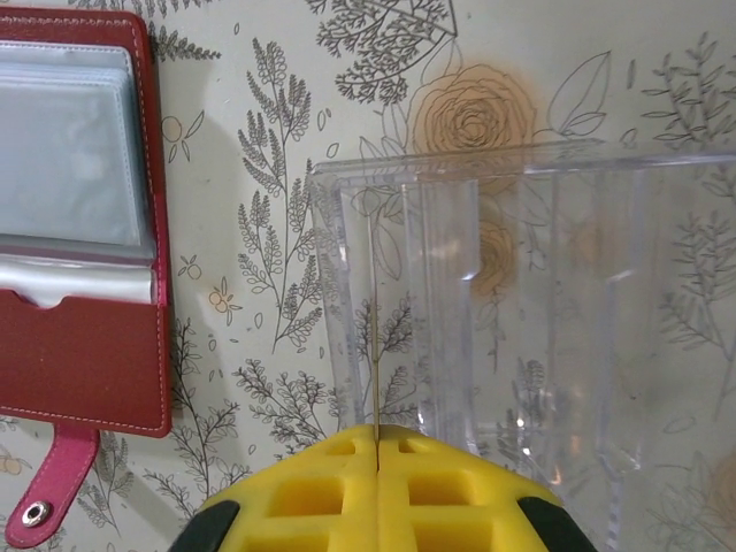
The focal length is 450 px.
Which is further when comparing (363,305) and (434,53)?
(363,305)

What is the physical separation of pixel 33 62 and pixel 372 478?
170 millimetres

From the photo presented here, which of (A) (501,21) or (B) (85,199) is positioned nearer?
(A) (501,21)

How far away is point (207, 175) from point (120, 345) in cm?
7.8

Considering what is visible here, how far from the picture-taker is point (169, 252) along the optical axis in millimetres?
171

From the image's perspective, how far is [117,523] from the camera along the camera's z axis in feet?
0.713

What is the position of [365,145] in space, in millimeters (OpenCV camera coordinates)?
(-2, -44, 150)

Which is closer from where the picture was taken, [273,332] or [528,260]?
[528,260]

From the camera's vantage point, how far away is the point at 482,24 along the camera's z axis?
135 millimetres

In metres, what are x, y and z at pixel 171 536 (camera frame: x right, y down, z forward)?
(-0.097, 0.126, 0.215)

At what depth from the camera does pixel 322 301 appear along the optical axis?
169 millimetres

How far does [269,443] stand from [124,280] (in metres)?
0.089

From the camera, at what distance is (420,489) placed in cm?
7.1

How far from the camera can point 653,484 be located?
0.172 meters

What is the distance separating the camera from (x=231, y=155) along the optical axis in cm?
15.7

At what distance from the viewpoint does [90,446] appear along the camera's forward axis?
20.0 cm

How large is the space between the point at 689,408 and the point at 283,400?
0.153 metres
